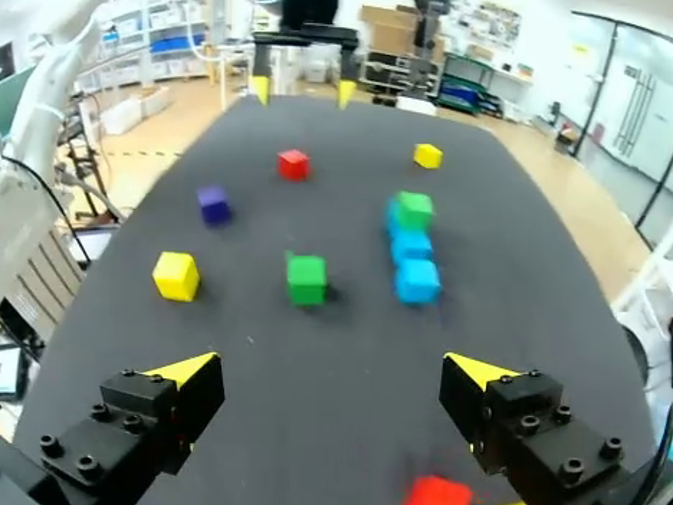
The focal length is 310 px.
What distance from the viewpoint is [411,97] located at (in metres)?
2.37

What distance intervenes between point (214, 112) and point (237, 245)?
280.8 cm

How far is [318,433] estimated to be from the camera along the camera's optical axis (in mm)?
189

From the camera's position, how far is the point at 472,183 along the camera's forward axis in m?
0.47

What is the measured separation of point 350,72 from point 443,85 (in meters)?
3.84

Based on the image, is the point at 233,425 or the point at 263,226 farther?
the point at 263,226

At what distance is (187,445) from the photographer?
6.8 cm

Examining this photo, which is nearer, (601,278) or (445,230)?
(445,230)

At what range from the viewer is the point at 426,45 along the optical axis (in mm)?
1958

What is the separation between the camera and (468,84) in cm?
331.3

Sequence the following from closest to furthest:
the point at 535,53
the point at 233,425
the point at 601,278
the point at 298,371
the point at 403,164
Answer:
the point at 233,425 < the point at 298,371 < the point at 403,164 < the point at 601,278 < the point at 535,53

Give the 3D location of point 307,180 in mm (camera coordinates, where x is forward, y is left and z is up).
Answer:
(417, 41, 101)

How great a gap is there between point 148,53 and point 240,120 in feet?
13.84

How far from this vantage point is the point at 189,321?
24.1 centimetres

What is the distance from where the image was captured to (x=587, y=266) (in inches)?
14.01

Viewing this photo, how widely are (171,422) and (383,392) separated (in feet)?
0.61

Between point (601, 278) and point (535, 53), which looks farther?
point (535, 53)

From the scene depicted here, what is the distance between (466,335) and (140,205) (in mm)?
422

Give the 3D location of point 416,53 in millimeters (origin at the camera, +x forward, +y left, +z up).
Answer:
(2093, -660, 1669)

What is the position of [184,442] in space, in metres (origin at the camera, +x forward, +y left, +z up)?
(0.067, 0.044, -0.055)

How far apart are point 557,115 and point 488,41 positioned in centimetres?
157.7

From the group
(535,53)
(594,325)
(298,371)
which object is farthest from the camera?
(535,53)

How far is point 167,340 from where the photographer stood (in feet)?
0.74
